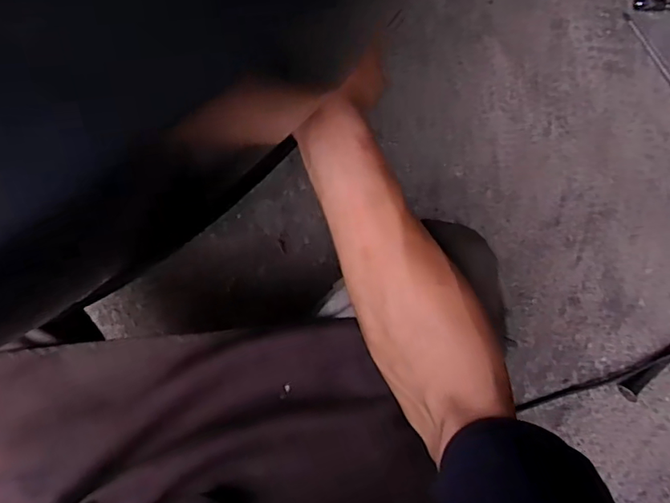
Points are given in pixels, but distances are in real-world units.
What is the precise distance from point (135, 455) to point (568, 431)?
2.054ft

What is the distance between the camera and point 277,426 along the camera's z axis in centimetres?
42.9

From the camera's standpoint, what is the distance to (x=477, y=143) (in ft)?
2.727

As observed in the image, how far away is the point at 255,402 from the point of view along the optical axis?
1.530ft

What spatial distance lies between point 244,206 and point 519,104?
0.438 meters

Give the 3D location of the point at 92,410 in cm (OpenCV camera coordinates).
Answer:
(-20.5, 13.7, 49.2)

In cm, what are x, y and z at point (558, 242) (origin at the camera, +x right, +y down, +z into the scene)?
(34.3, -1.4, 83.3)

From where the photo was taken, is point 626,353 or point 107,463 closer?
point 107,463

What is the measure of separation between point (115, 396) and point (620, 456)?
723 mm

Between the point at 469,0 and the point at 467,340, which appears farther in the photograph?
the point at 469,0

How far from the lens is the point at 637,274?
828 millimetres

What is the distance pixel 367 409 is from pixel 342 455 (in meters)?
0.043

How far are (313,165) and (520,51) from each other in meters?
0.561

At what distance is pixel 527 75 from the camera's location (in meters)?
0.839

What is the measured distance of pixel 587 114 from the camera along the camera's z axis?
0.820 meters

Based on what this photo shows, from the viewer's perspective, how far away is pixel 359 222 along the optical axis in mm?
408

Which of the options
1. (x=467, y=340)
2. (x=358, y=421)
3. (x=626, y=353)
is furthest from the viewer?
(x=626, y=353)

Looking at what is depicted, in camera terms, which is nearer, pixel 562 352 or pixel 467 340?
pixel 467 340

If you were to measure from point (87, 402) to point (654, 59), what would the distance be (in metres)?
0.880

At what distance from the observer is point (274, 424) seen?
43.0cm

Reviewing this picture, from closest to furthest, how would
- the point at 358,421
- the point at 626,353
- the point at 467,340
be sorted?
the point at 467,340 < the point at 358,421 < the point at 626,353

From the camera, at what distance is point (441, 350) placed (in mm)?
376

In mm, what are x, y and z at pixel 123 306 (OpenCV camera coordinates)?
(-297, 79, 817)
